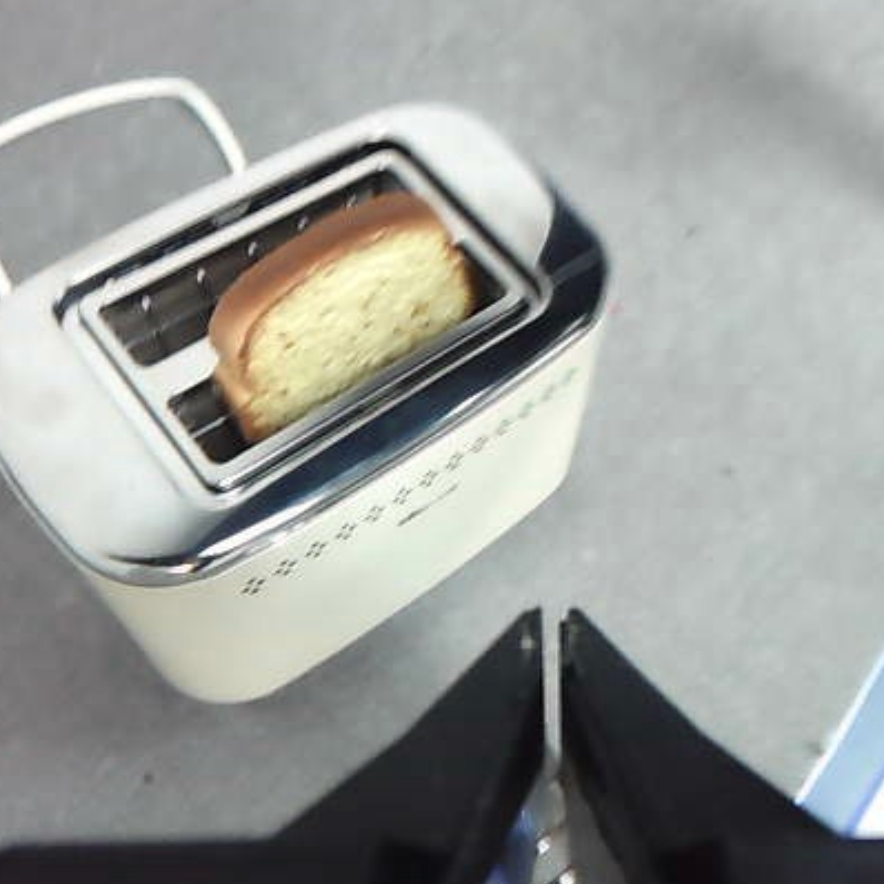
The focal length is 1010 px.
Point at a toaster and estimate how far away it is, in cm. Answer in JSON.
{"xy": [240, 558], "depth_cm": 35.9}
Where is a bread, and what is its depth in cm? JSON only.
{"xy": [369, 283], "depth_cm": 37.2}
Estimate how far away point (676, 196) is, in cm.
70.4
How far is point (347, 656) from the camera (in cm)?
51.9
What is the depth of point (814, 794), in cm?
52.0
